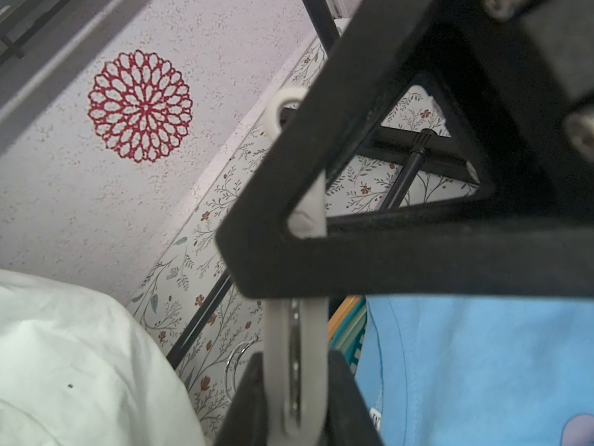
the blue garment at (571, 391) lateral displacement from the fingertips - 141 mm to the right.
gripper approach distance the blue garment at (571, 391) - 50 mm.
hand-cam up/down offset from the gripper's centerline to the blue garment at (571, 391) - 88 mm down.
